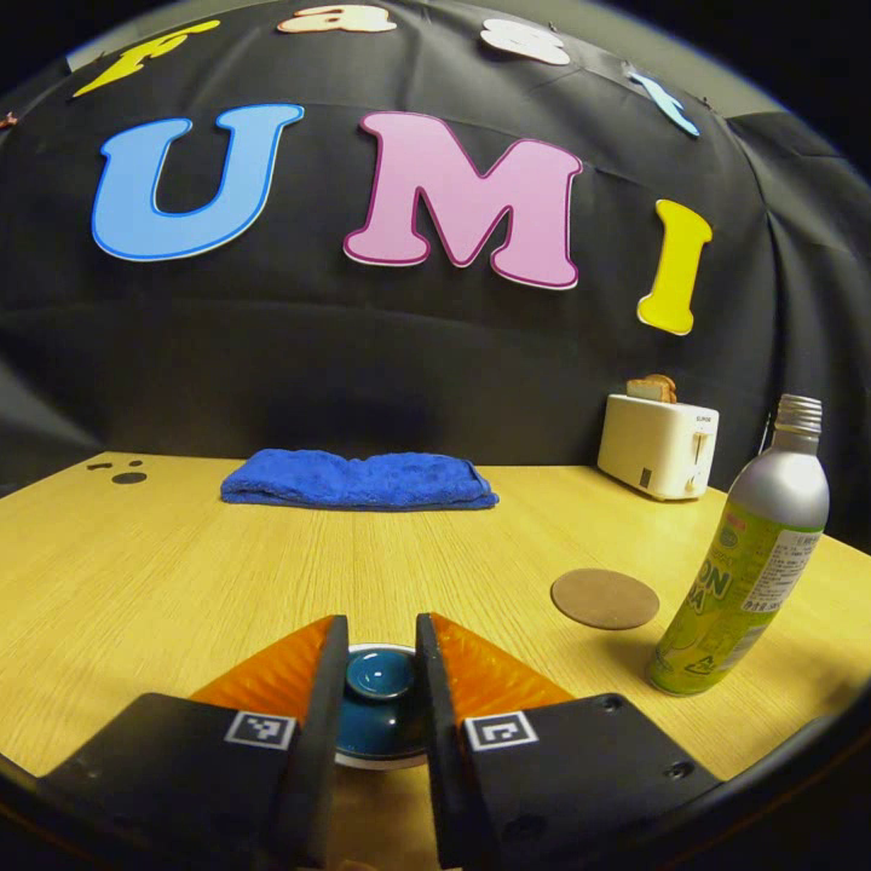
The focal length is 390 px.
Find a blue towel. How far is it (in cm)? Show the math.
Pixel: (392, 482)
Edge pixels: (229, 477), (489, 483)
Apparent size = √((489 − 229)² + (483 − 477)²) = 260 px
Physical size ≈ 34.3 cm
Depth = focal length × physical size / apparent size = 390 × 34.3 / 260 = 51.4 cm
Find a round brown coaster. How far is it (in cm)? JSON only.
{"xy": [607, 600], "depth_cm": 24.5}
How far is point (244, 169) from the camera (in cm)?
41.5
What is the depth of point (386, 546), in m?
0.365
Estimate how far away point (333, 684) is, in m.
0.088
